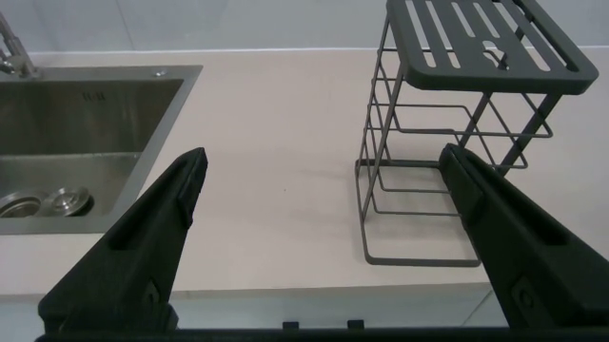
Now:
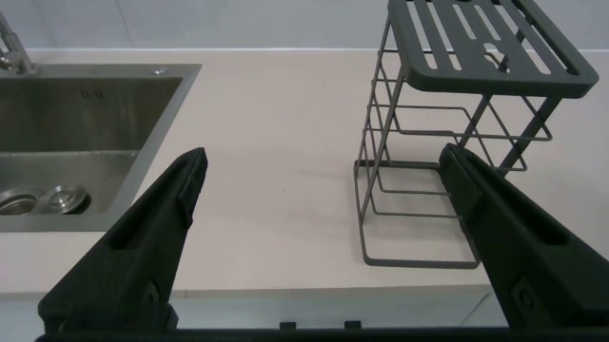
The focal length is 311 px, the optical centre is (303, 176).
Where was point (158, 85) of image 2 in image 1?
[159, 86]
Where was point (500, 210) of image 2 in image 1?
on the gripper
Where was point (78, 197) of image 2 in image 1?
[81, 199]
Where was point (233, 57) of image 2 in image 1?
[234, 58]
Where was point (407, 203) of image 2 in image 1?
[409, 202]
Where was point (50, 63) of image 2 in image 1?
[52, 66]
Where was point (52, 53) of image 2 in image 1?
[54, 57]
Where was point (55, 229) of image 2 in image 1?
[59, 231]
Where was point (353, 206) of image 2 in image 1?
[354, 205]
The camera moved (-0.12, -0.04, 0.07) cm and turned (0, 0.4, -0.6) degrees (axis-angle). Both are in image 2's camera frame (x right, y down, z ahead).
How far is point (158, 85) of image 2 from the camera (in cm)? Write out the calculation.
Match in image 1: (159, 86)
Lens distortion: small
With the camera's turn undone = (159, 86) rotated by (0, -0.4, 0.6) degrees = (157, 84)
Parallax in x = 157 - 158 = -1 px, too small to triangulate
Estimated depth ≈ 59.5 cm
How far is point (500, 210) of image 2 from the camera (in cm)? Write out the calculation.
Match in image 1: it moves with the camera, so can't triangulate
Estimated depth ≈ 9.3 cm
